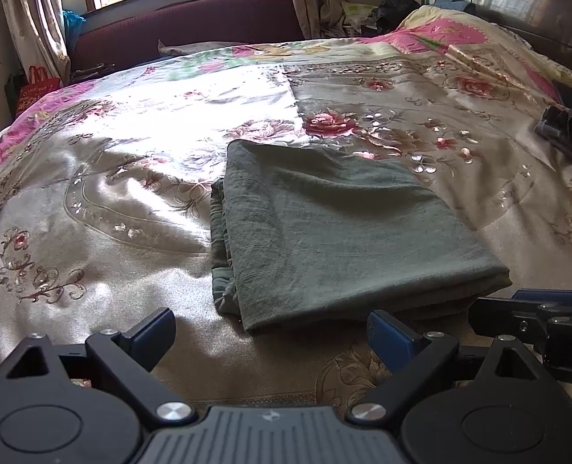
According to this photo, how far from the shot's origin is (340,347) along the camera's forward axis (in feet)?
0.66

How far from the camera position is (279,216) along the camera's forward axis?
0.849 feet

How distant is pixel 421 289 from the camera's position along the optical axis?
0.19 meters

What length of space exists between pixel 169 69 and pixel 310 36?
4.156 feet

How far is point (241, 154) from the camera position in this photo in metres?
0.30

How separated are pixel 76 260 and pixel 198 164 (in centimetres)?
19.4

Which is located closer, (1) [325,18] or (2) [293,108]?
(2) [293,108]

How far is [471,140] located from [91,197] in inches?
21.50

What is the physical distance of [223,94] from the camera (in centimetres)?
65.9

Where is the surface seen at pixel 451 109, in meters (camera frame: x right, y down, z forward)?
(0.327, -0.241, 0.565)

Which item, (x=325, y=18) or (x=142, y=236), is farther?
(x=325, y=18)

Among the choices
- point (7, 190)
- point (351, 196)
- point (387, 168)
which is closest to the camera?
point (351, 196)

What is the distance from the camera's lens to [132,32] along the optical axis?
5.651 feet

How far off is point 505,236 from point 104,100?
0.88m

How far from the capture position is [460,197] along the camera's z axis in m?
0.33

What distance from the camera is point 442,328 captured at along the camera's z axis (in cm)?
20.6

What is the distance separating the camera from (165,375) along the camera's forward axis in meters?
0.19

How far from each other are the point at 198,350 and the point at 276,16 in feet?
7.28

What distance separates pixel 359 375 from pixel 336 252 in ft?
0.28

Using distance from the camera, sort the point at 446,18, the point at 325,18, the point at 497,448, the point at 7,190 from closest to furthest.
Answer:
the point at 497,448, the point at 7,190, the point at 446,18, the point at 325,18

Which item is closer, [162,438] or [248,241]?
[162,438]

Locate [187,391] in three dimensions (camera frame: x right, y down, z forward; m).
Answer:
(-0.062, 0.102, 0.189)

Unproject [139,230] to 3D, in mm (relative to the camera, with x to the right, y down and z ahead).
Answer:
(-153, -2, 326)
